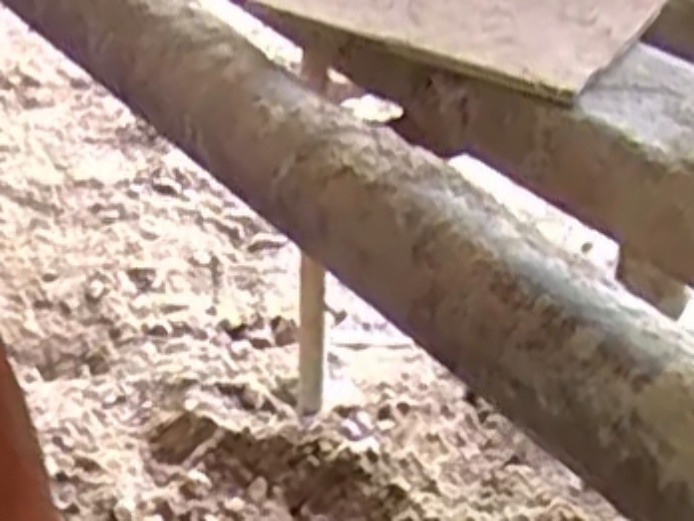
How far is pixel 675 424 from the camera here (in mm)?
232

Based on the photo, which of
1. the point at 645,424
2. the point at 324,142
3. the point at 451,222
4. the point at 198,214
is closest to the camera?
the point at 645,424

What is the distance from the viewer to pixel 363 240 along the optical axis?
11.87 inches

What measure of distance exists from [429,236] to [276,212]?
0.204ft

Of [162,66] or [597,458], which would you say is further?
[162,66]

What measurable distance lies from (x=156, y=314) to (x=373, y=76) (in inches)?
62.55

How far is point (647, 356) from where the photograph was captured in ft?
0.801

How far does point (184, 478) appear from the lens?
1.613 metres

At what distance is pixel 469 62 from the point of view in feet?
1.123

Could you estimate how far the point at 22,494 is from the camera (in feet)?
1.186

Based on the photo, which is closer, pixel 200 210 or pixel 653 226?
pixel 653 226

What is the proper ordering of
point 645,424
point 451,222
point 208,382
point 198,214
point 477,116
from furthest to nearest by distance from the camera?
point 198,214 > point 208,382 > point 477,116 > point 451,222 > point 645,424

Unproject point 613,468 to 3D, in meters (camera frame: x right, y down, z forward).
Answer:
(0.057, 0.045, 0.242)

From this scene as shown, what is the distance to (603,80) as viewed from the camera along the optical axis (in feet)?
1.144

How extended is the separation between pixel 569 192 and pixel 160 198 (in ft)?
6.314

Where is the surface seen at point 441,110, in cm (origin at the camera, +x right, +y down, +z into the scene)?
(3.0, -4.7, 36.3)

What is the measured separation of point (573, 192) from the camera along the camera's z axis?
332 mm

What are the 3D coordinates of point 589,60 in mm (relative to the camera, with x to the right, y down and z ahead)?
(74, -61, 351)

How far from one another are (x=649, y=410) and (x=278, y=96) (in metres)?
0.157

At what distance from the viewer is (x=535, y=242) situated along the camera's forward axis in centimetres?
27.7

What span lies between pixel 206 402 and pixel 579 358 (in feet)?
4.935

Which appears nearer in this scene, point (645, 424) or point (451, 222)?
point (645, 424)

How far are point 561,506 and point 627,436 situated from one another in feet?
4.586
